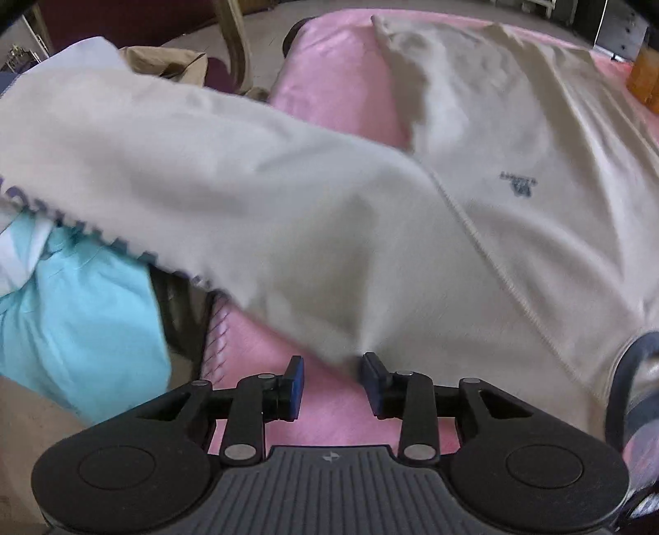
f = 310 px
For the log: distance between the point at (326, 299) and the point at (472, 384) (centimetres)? 11.0 centimetres
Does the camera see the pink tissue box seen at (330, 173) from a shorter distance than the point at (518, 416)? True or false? not visible
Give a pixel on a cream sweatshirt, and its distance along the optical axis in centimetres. (474, 173), 20.3 centimetres
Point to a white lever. not in the image
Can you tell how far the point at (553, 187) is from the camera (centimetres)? 19.1 centimetres
